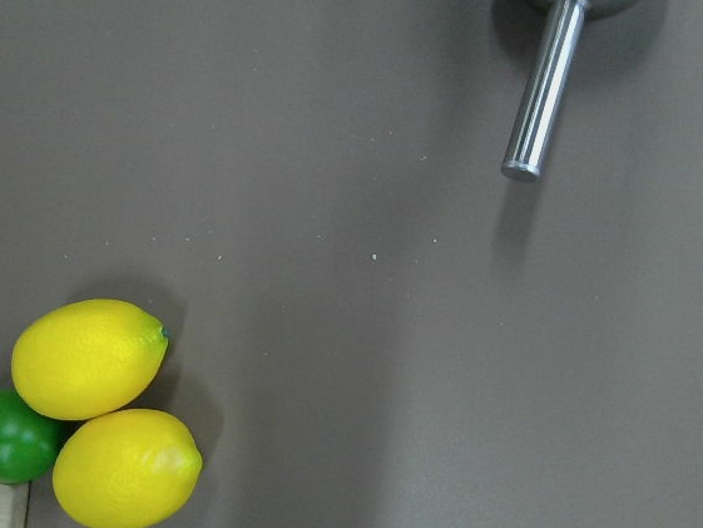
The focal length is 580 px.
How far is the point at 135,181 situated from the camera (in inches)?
14.80

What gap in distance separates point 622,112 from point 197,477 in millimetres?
318

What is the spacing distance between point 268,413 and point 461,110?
0.709 feet

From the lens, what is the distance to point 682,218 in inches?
12.60

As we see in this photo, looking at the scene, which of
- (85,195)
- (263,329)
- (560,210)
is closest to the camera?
(560,210)

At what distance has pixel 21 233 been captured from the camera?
1.273 ft

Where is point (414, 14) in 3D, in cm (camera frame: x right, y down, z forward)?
(3.8, -15.0, 35.0)

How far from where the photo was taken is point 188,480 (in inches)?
12.61

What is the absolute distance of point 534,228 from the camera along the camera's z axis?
333 millimetres

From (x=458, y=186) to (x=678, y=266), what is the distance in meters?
0.13

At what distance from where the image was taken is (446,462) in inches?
13.24

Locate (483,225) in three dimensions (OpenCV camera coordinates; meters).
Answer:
(0.077, -0.023, 0.338)

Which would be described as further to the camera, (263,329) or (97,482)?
(263,329)

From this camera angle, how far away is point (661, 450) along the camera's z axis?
31.7 centimetres

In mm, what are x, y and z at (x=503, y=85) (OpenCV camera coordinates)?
(89, -104, 340)

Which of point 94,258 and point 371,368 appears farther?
point 94,258

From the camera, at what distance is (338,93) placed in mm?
356

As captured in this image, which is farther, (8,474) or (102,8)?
(102,8)

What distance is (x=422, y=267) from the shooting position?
1.126 feet

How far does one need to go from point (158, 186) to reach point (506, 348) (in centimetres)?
23.8

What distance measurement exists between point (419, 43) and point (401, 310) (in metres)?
0.16

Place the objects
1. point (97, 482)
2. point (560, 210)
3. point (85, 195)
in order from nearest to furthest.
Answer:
point (97, 482) → point (560, 210) → point (85, 195)

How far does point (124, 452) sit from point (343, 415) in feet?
0.40
